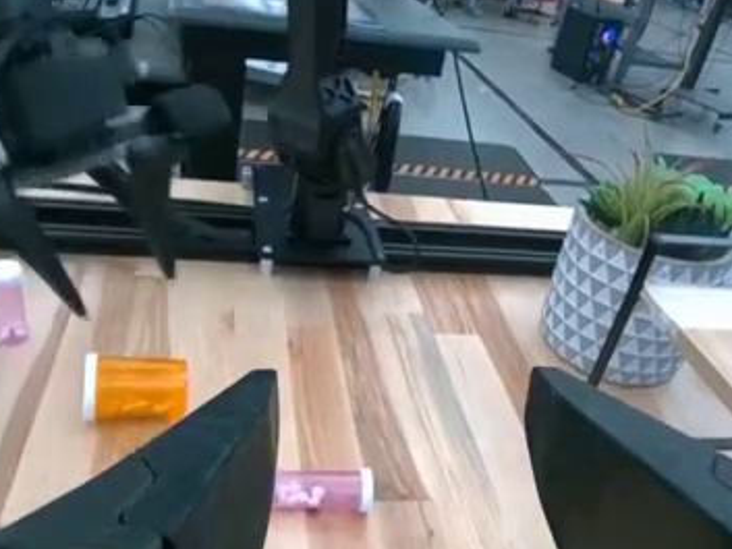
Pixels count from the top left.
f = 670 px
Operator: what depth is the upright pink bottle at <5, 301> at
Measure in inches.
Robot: About 19.4 inches
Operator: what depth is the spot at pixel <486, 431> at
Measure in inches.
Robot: About 20.1 inches
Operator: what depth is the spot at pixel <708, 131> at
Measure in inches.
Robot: About 172.0 inches
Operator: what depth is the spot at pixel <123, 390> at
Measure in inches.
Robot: About 17.8 inches
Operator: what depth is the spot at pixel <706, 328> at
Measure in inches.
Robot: About 15.8 inches
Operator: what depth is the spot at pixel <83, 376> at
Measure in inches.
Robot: About 19.5 inches
